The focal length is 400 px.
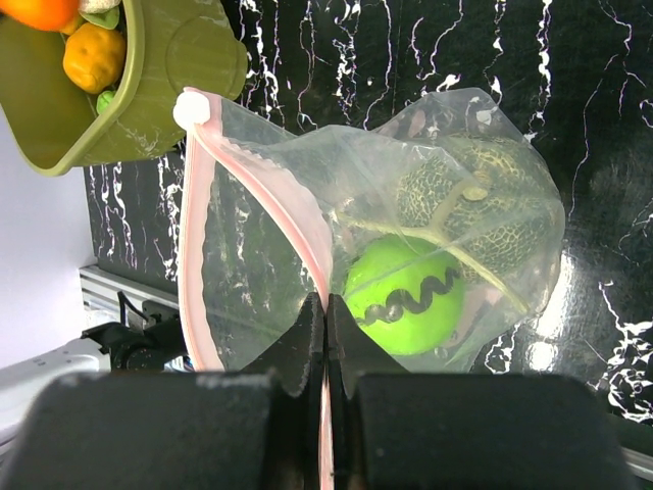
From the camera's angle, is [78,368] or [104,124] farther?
[78,368]

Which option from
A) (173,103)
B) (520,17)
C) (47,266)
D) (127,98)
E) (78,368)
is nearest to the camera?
(520,17)

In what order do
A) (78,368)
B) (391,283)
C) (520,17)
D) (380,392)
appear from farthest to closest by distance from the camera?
(78,368) > (520,17) > (391,283) > (380,392)

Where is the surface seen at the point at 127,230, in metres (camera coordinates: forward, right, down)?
(0.684, -0.350, -0.033)

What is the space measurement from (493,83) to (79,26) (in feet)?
1.75

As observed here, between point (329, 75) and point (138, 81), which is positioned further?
point (329, 75)

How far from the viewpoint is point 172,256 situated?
0.64 meters

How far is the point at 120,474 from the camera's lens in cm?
2.9

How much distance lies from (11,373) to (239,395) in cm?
55.3

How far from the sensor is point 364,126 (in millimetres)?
423

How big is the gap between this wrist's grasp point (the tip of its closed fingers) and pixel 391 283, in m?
0.10

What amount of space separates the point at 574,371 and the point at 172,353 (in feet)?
1.73

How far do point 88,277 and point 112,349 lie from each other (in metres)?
0.34

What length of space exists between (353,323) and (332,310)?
0.01 m

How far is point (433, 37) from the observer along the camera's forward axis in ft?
1.21

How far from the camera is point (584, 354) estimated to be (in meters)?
0.36

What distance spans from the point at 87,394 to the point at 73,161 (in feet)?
1.58

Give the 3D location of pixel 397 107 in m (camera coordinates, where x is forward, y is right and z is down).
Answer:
(0.400, 0.067, -0.142)

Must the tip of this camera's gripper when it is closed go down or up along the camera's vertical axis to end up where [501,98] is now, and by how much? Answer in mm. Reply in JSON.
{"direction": "up", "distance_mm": 153}

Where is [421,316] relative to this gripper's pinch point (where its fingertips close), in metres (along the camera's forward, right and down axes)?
(0.096, 0.058, 0.022)

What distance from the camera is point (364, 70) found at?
40.9 cm

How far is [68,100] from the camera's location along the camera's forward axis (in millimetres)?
538

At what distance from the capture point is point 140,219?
0.66 meters

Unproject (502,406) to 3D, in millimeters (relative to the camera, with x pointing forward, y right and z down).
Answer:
(32, 14, 13)

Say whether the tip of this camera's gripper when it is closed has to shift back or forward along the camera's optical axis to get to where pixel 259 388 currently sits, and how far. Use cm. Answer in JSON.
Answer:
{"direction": "back", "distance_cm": 11.4}

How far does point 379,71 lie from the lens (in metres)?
0.40

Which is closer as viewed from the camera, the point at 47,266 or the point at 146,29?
the point at 146,29
